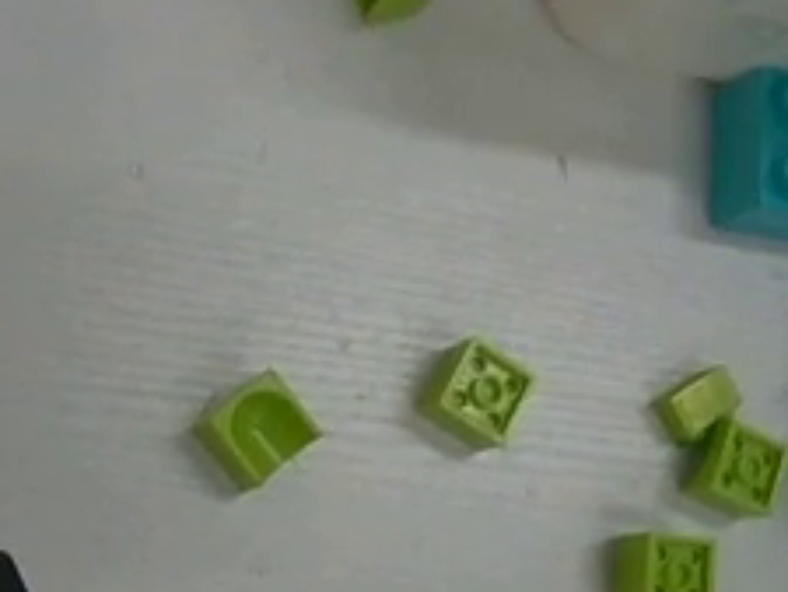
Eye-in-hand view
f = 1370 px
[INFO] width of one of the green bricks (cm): 1.9
